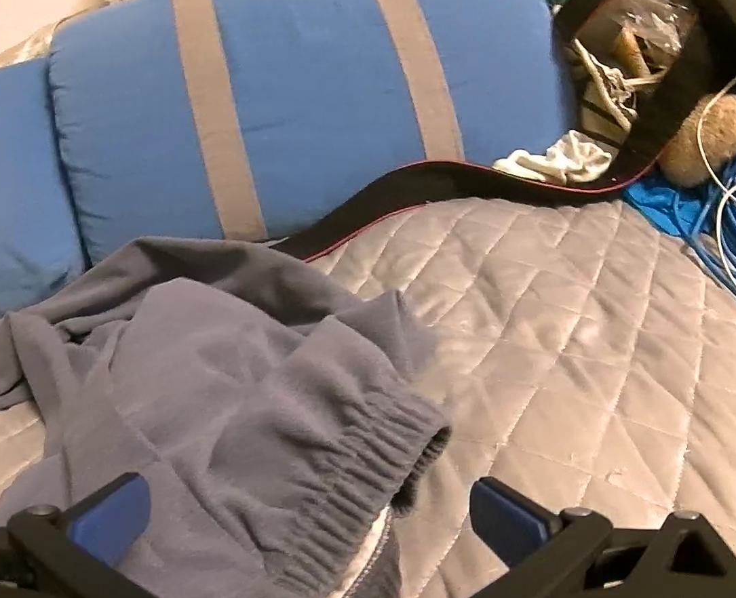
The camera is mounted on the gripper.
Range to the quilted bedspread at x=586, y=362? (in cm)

27.9

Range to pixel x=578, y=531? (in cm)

7.8

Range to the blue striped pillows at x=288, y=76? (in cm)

47.7

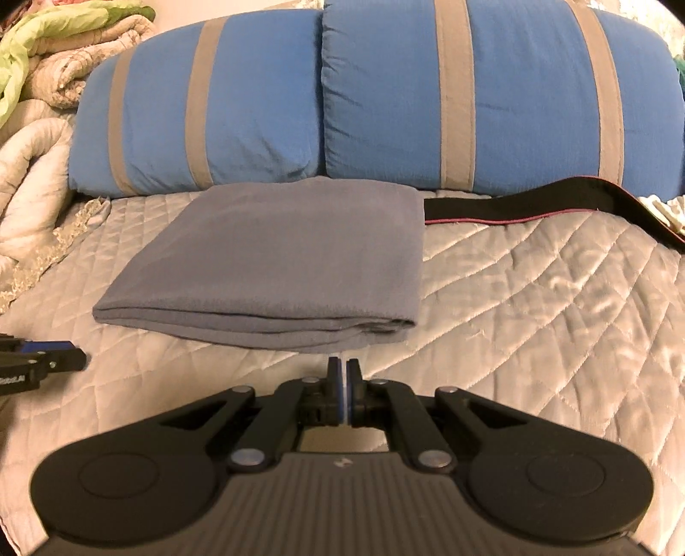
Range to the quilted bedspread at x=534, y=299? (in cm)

22.7

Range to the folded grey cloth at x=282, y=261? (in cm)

23.0

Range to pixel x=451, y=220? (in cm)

32.2

